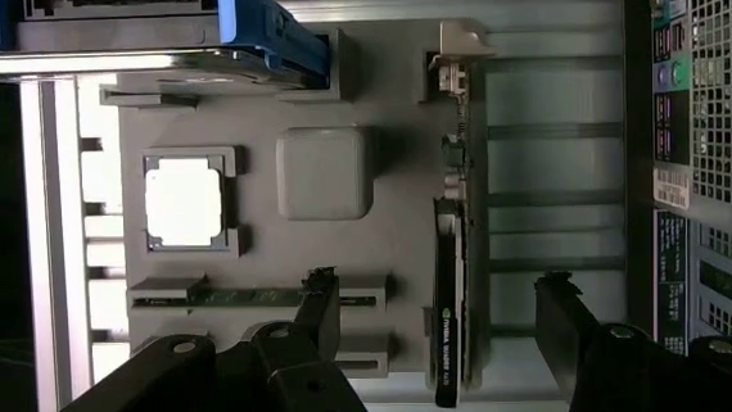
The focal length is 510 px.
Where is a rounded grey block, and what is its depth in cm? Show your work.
Location: (324, 171)
Edge pixels: (276, 173), (374, 173)
Size in the image = 374 - 276 = 98 px
True size ≈ 3.0 cm
Distance = focal length × true size / size in the image = 510 × 3.0 / 98 = 15.6 cm
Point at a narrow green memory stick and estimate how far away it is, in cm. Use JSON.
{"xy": [245, 299], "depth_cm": 28.3}
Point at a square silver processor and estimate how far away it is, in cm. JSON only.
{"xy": [185, 206], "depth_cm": 28.5}
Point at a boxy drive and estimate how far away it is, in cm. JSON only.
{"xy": [166, 37], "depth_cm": 14.7}
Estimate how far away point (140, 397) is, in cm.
8.1
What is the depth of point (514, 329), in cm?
30.3
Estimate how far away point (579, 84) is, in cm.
29.4
